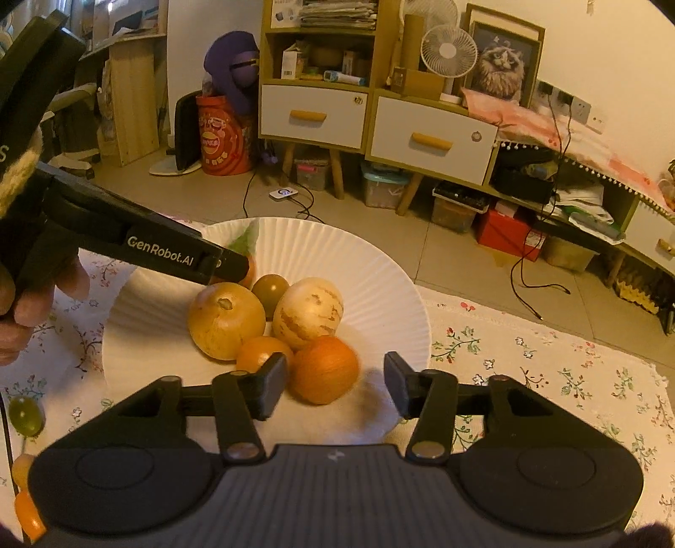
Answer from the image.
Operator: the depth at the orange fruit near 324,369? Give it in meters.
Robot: around 0.154 meters
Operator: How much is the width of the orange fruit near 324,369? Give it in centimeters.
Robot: around 3.3 centimeters
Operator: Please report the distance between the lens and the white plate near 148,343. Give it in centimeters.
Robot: around 17.5 centimeters
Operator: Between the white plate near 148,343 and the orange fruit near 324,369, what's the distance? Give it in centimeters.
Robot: around 11.7 centimeters
